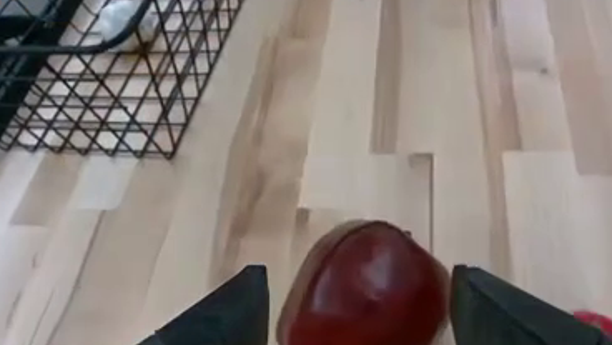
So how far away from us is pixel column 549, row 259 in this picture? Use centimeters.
That's 29.8 cm.
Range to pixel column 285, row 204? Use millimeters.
The depth is 358 mm.
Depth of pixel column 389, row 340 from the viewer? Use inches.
9.1 in from the camera.
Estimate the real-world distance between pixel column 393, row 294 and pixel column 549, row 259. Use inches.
Around 4.7 in, point to point.
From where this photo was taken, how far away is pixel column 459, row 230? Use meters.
Estimated at 0.320 m.
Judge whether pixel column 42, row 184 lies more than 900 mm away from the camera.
no
